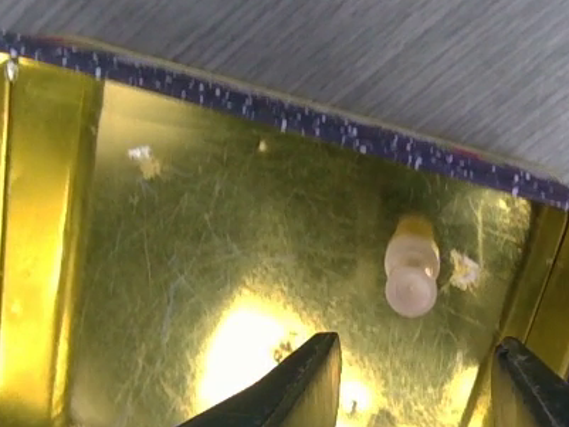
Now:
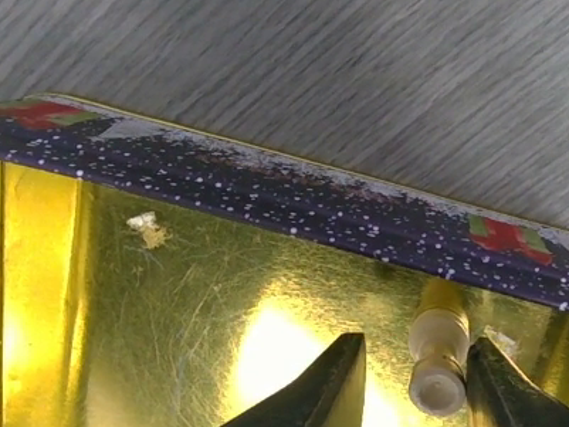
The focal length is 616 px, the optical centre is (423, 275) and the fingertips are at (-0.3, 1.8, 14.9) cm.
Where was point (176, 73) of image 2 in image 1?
[174, 18]
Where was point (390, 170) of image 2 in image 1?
[367, 107]
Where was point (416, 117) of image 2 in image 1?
[389, 58]
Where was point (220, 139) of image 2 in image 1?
[214, 75]
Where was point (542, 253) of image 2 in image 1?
[500, 163]
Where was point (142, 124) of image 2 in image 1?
[144, 58]
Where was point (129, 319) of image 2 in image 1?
[125, 247]
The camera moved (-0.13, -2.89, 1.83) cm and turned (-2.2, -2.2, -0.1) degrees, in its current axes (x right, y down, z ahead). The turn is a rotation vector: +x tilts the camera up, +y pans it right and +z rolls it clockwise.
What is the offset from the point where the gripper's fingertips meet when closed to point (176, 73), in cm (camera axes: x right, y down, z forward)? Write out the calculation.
In image 1: (174, 18)
Lens distortion: small
With the camera's turn undone = (174, 18) rotated by (2.2, 2.2, 0.1) degrees = (198, -7)
Disparity in y = -7 - 73 = -80 px
Pixels from centre = -7 - 275 = -282 px
Depth = (focal length * move down - pixels from centre * move ahead) / disparity = (616 * (-2.89) - (-282) * 1.83) / (-80) = (-1780.24 - (-516.06)) / (-80) = -1264.18 / (-80) = 15.8 cm
Right of the camera = (x - centre x) * depth / focal length = (176 - 423) * 15.8 / 616 = -6.3 cm
Down from the camera = (y - centre y) * depth / focal length = (73 - 275) * 15.8 / 616 = -5.2 cm
From the fingertips = (right, down, depth) - fingertips = (-6.3, -5.2, 15.8) - (-0.3, 1.8, 14.9) = (-6.0, -7.0, 0.9) cm
Is that point where the fingertips would close? no
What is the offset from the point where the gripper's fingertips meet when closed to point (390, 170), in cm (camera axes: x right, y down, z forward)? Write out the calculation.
In image 1: (367, 107)
Lens distortion: small
With the camera's turn undone = (367, 107) rotated by (2.2, 2.2, 0.1) degrees = (391, 82)
Disparity in y = 82 - 170 = -88 px
Pixels from centre = 82 - 275 = -193 px
Depth = (focal length * move down - pixels from centre * move ahead) / disparity = (616 * (-2.89) - (-193) * 1.83) / (-88) = (-1780.24 - (-353.19)) / (-88) = -1427.05 / (-88) = 16.2 cm
Right of the camera = (x - centre x) * depth / focal length = (390 - 423) * 16.2 / 616 = -0.9 cm
Down from the camera = (y - centre y) * depth / focal length = (170 - 275) * 16.2 / 616 = -2.8 cm
From the fingertips = (right, down, depth) - fingertips = (-0.9, -2.8, 16.2) - (-0.3, 1.8, 14.9) = (-0.6, -4.6, 1.3) cm
Is that point where the fingertips would close? no
